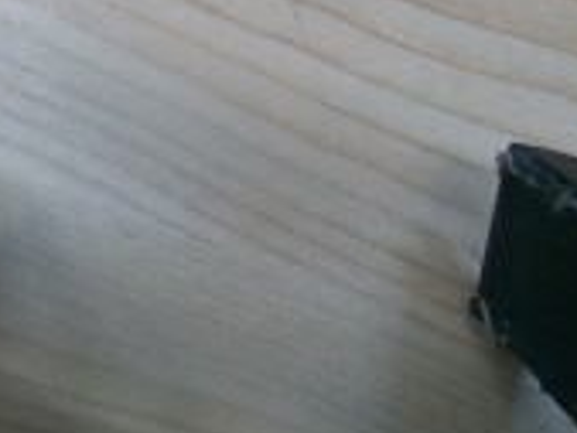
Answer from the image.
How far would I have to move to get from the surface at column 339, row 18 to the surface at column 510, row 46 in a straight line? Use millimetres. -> approximately 29 mm
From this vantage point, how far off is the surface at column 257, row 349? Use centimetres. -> approximately 10.2 cm
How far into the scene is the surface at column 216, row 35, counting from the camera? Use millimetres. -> approximately 122 mm
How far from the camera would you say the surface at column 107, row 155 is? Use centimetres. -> approximately 11.0 cm
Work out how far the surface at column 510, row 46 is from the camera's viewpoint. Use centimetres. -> approximately 13.2 cm
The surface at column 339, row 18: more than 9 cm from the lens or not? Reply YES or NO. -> YES
